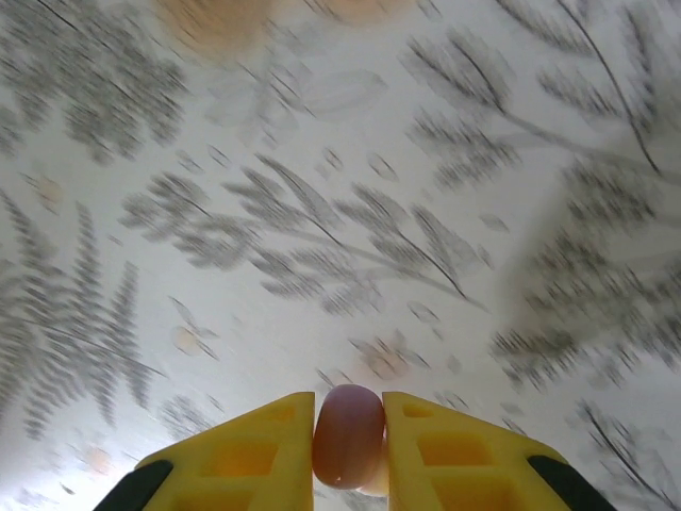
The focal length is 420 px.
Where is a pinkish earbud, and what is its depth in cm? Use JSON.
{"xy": [348, 434], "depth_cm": 8.4}
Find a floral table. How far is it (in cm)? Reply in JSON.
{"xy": [319, 213], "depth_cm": 10.9}
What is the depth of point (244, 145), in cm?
11.4
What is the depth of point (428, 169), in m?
0.098
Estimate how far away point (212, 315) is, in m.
0.125
